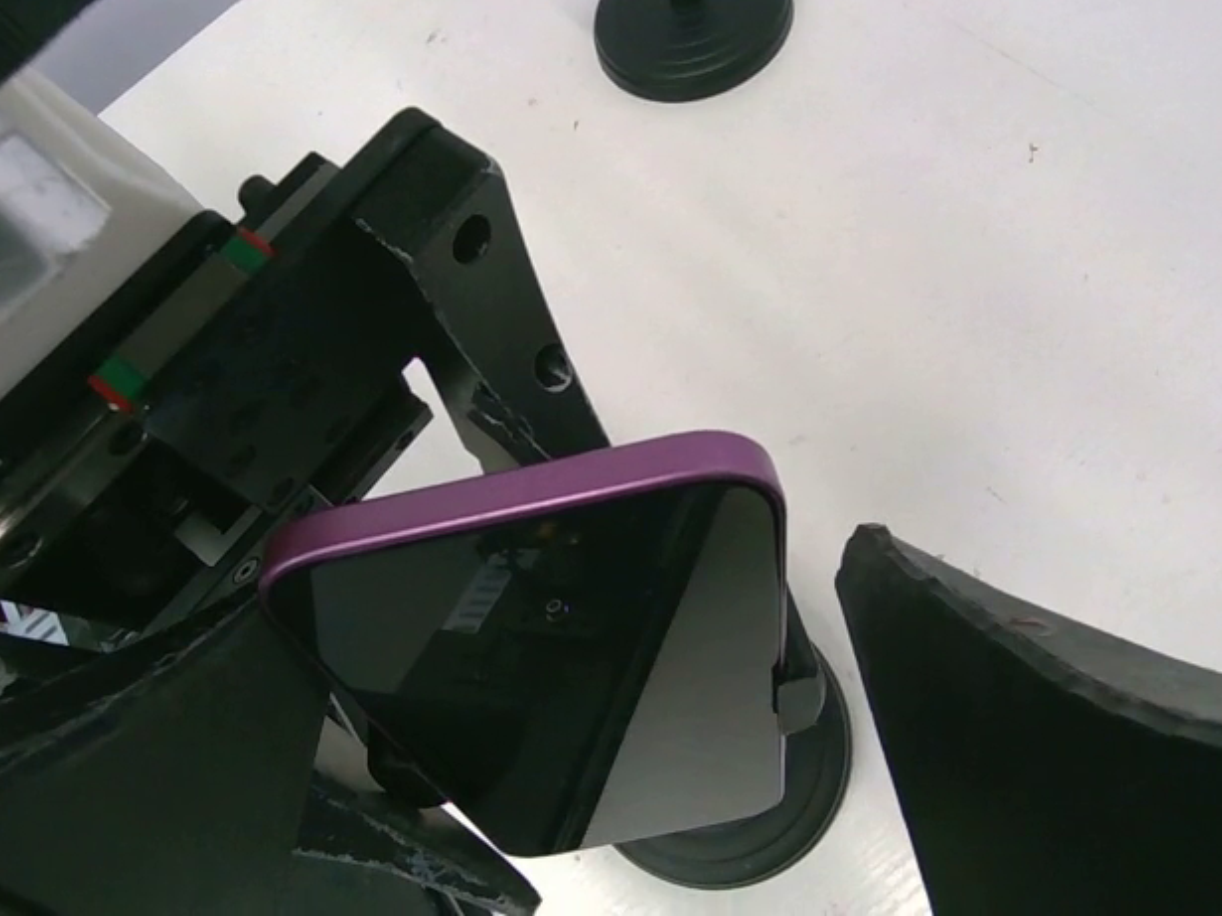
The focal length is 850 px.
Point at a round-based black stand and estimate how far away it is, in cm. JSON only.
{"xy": [692, 16], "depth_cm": 47.5}
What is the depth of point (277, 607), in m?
0.12
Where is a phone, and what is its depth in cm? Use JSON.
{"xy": [535, 609], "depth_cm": 12.1}
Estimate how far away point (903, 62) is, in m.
0.44
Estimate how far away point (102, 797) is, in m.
0.08
